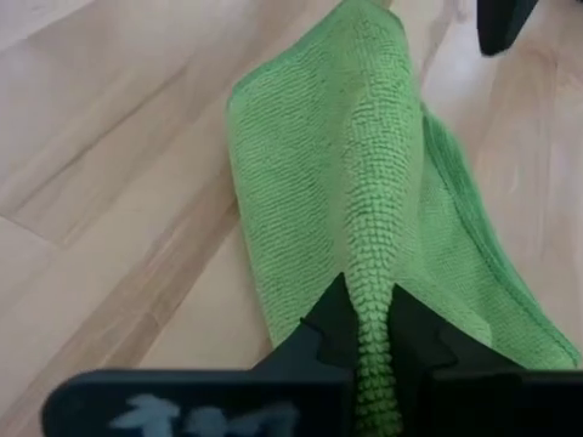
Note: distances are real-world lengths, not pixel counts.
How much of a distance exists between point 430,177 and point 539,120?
129 mm

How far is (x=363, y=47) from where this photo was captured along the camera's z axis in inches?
5.12

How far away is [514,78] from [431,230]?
0.18m

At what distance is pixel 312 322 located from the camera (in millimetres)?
74

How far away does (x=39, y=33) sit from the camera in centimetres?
20.7

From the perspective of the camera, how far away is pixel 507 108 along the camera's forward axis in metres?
0.26

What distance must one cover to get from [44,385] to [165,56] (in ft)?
0.54

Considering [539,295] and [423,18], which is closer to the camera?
[539,295]

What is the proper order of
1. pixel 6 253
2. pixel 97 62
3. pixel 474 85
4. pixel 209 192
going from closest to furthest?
pixel 6 253 < pixel 209 192 < pixel 97 62 < pixel 474 85

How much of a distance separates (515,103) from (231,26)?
196 mm

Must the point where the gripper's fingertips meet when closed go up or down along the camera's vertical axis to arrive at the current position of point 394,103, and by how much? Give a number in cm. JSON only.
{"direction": "up", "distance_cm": 5.4}

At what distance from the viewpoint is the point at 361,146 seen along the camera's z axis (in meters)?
0.11

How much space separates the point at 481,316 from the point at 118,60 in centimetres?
21.4

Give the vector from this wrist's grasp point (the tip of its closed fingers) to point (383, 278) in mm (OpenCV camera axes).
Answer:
(2, -6, -20)

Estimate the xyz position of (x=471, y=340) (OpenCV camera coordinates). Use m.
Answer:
(0.031, 0.021, 0.065)

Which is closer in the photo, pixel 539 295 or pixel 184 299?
pixel 184 299

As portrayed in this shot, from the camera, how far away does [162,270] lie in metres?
0.15

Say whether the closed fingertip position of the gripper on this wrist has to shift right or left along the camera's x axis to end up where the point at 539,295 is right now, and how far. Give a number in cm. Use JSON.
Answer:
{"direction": "right", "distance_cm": 10.1}

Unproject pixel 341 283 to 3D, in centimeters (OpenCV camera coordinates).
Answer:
(1.3, 1.6, 9.7)

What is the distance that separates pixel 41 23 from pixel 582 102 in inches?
13.94

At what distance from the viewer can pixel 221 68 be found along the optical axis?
220mm

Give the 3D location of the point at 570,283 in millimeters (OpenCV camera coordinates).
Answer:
(142, 33, 188)

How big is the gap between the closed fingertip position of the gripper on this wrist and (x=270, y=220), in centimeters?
5.1

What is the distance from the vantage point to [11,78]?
18.9 centimetres

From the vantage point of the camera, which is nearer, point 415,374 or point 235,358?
point 415,374

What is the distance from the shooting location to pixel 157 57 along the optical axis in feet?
0.70

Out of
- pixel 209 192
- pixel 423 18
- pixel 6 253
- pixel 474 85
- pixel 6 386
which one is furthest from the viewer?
pixel 423 18
